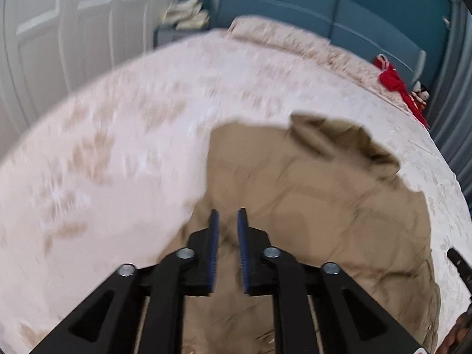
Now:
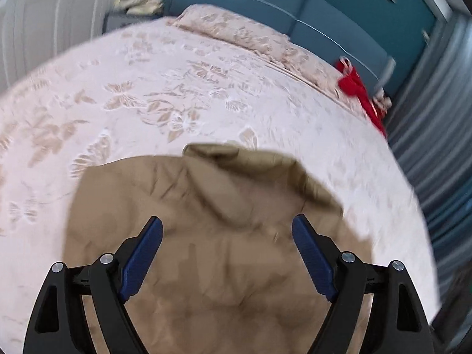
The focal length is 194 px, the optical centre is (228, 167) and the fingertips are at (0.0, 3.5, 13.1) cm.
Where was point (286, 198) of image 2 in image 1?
[358, 157]
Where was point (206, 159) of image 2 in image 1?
[304, 125]
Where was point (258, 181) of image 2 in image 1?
[338, 144]
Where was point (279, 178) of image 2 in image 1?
[351, 142]
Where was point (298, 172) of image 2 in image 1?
[364, 135]
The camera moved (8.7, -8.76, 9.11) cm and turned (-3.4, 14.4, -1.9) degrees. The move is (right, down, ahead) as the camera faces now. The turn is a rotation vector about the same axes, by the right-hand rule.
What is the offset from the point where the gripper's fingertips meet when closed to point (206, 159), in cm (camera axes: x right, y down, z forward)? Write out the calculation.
Match in image 1: (304, 125)
Lens distortion: too large to triangulate
Estimated depth ≈ 25.7 cm
Right of the camera = (x - centre x) * depth / focal length = (206 - 228) * 25.7 / 194 = -2.9 cm
Down from the camera = (y - centre y) * depth / focal length = (159 - 167) * 25.7 / 194 = -1.1 cm
Offset = (right, down, depth) - fingertips = (-2.9, -1.1, 25.7) - (0.0, 3.5, 13.1) = (-2.9, -4.6, 12.6) cm
Would closing now pinch that exact spot? no
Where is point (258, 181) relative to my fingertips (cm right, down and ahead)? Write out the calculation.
Match in image 1: (338, 144)
Lens distortion: too large to triangulate
Estimated depth ≈ 31.0 cm
Right of the camera = (x - centre x) * depth / focal length = (258 - 228) * 31.0 / 194 = 4.8 cm
Down from the camera = (y - centre y) * depth / focal length = (181 - 167) * 31.0 / 194 = 2.2 cm
Offset = (right, down, depth) - fingertips = (4.8, 2.2, 31.0) - (0.0, 3.5, 13.1) = (4.8, -1.3, 17.9) cm
Would closing now pinch that exact spot? no
